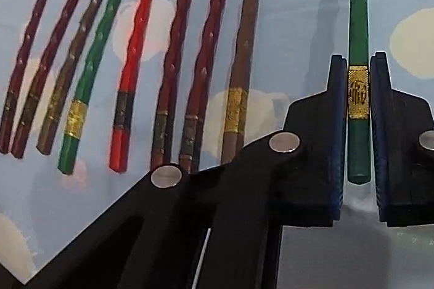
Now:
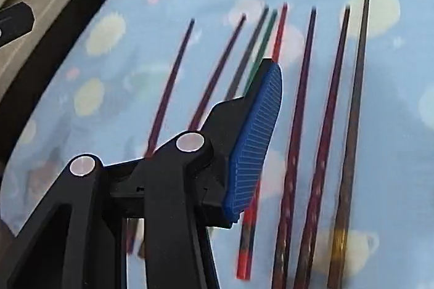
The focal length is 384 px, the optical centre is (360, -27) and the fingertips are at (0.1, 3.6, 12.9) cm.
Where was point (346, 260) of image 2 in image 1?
[245, 131]
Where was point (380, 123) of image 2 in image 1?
out of view
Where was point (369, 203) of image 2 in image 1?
[275, 50]
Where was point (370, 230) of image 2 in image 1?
[276, 90]
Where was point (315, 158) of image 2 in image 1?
out of view
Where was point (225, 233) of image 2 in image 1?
[98, 109]
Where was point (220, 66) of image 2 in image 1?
out of view
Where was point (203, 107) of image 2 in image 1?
out of view
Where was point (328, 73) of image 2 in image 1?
out of view
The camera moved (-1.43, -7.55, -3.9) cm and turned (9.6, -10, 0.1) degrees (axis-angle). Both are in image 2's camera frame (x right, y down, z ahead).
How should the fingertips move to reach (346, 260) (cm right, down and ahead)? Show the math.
Match in image 1: (245, 131)
Lens distortion: too large to triangulate
Depth ≈ 17.3 cm
Right of the camera ≈ -0.8 cm
Down from the camera ≈ 16.4 cm
Offset = (right, down, depth) − fingertips = (-0.8, 16.4, 17.3) − (0.1, 3.6, 12.9) = (-0.9, 12.8, 4.4) cm
Between the fingers? no
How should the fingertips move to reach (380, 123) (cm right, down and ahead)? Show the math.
Match in image 1: out of view, so can't triangulate
Depth ≈ 24.1 cm
Right of the camera ≈ 1.3 cm
Down from the camera ≈ 10.0 cm
Offset = (right, down, depth) − fingertips = (1.3, 10.0, 24.1) − (0.1, 3.6, 12.9) = (1.2, 6.4, 11.2) cm
Between the fingers? no
